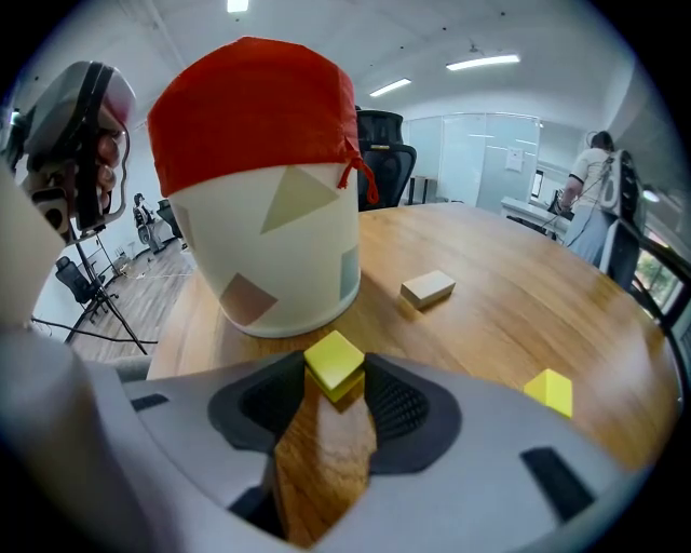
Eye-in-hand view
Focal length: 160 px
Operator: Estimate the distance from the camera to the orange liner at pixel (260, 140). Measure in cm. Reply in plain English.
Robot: Estimated at 6.0 cm.
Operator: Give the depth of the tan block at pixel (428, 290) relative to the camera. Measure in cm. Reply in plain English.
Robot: Around 16.1 cm.
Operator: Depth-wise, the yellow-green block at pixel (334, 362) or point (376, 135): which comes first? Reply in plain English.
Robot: Pretty sure it's the yellow-green block at pixel (334, 362).
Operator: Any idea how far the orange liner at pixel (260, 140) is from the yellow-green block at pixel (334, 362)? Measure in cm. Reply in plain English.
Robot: ~13.6 cm
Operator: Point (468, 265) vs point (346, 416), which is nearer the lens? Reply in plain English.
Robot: Should be point (346, 416).
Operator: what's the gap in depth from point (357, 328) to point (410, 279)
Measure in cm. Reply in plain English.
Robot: 5.5 cm behind.
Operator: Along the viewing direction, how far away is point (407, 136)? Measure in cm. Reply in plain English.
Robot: About 350.9 cm.
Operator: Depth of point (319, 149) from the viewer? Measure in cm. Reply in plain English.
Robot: I'd say 7.5 cm.
